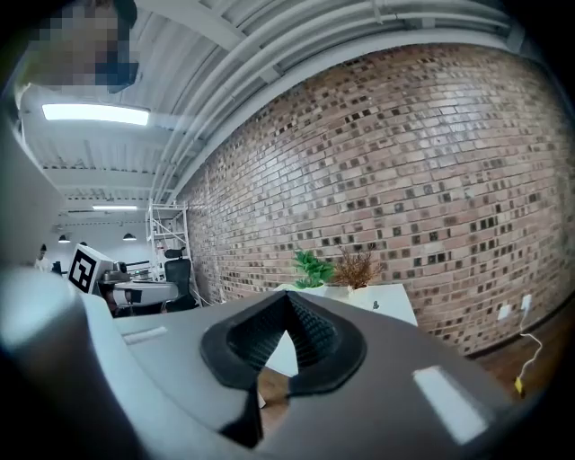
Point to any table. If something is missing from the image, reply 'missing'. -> (395, 302)
